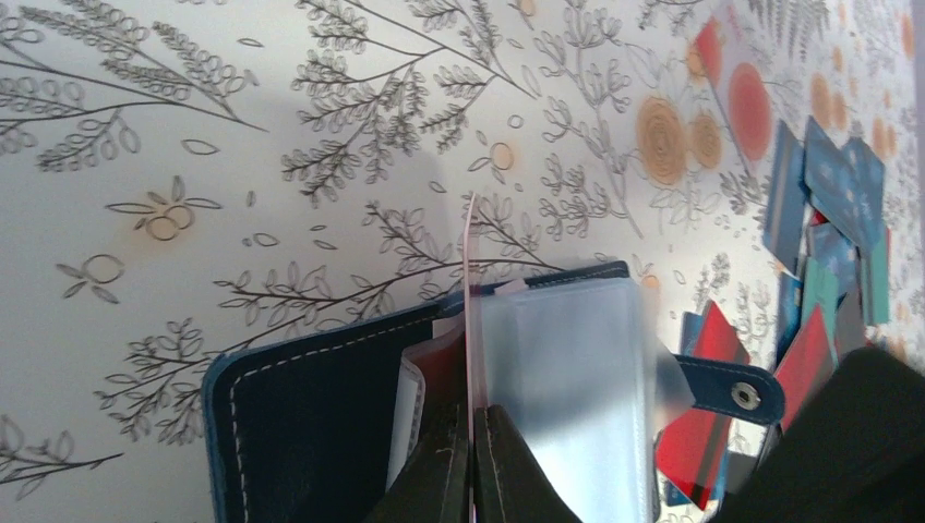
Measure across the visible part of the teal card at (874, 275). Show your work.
Real span: about 6.7 cm
Opposite edges: (874, 243), (874, 325)
Apparent span = 325 - 243 = 82 px
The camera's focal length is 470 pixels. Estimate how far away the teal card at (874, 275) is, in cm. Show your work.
Depth = focal length * real span / apparent span = 470 * 6.7 / 82 = 38.4 cm
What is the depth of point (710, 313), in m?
0.228
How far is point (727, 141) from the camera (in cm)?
24.5
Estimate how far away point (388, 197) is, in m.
0.127
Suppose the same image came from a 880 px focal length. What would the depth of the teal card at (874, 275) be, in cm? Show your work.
Depth = focal length * real span / apparent span = 880 * 6.7 / 82 = 71.9 cm
